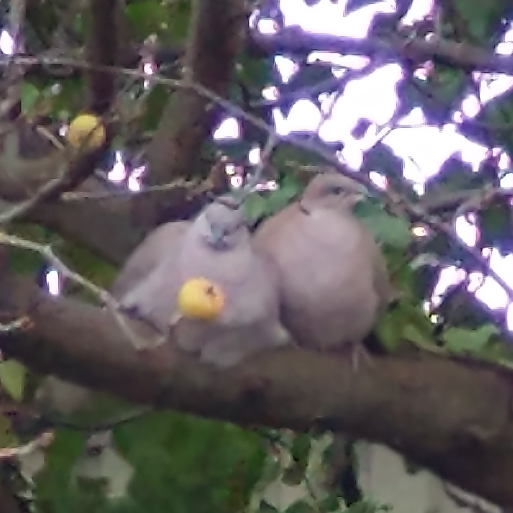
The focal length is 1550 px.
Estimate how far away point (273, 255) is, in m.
1.384
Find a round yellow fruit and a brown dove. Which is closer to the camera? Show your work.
Round yellow fruit: at (200, 299), depth ≈ 116.4 cm
Brown dove: at (326, 266), depth ≈ 137.6 cm
Comparison: 116.4 < 137.6
Answer: round yellow fruit
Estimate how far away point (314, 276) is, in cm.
136.3
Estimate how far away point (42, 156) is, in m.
1.425
